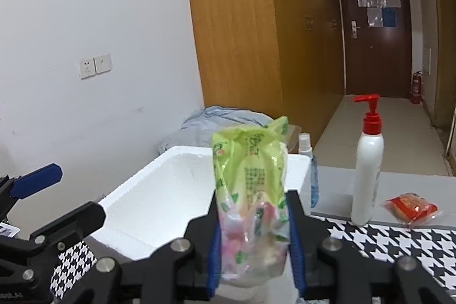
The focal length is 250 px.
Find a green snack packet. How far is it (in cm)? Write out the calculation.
Pixel: (251, 193)
Edge pixels: (217, 202), (285, 201)
Size in pixels = sqrt((285 - 217)^2 + (202 - 201)^2) = 68 px
Real size: about 2.7 cm
Depth = focal length * real size / size in pixels = 250 * 2.7 / 68 = 9.9 cm
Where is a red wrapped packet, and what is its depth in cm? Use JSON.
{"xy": [413, 204], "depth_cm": 33.6}
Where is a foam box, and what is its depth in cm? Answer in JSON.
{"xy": [171, 193], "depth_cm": 28.8}
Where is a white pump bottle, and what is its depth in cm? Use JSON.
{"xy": [366, 173], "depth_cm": 32.1}
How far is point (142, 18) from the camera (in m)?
1.18
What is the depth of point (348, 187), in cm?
45.1
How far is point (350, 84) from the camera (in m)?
3.62
